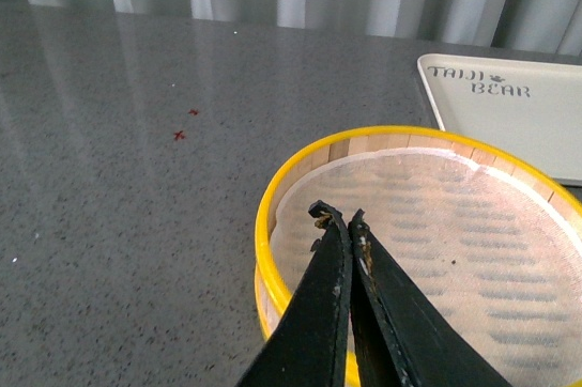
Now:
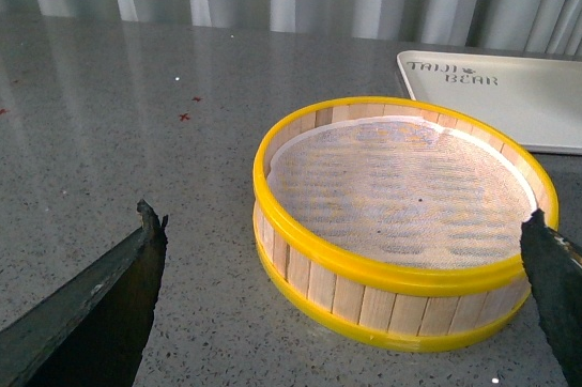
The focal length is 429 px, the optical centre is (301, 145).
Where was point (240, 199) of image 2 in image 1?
[240, 247]
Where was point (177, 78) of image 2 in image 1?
[172, 85]
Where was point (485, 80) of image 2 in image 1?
[516, 91]
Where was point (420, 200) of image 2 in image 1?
[454, 262]
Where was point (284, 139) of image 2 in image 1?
[292, 181]
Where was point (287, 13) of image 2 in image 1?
[296, 7]
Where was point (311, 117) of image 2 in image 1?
[325, 151]
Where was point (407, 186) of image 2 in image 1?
[436, 241]
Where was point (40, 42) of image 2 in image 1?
[24, 37]
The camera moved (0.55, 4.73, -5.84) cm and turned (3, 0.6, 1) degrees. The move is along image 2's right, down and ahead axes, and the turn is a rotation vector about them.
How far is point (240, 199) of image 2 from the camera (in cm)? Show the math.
Same point in image 1: (240, 247)
Lens distortion: small
With the camera's turn undone = (240, 247) rotated by (-3, -0.6, -1) degrees = (237, 272)
Parallax in y = 272 - 199 = 73 px
Pixels from centre = 272 - 145 = 127 px
Depth = (focal length * move down - pixels from centre * move ahead) / parallax = (429 * 4.73 - 127 * (-5.84)) / 73 = (2029.17 - (-741.68)) / 73 = 2770.85 / 73 = 38.0 cm
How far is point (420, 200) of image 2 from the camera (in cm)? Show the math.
Same point in image 1: (454, 262)
Lens distortion: small
With the camera's turn undone = (454, 262) rotated by (-3, -0.6, -1) degrees = (454, 283)
Parallax in y = 283 - 200 = 83 px
Pixels from centre = 283 - 145 = 138 px
Depth = (focal length * move down - pixels from centre * move ahead) / parallax = (429 * 4.73 - 138 * (-5.84)) / 83 = (2029.17 - (-805.92)) / 83 = 2835.09 / 83 = 34.2 cm
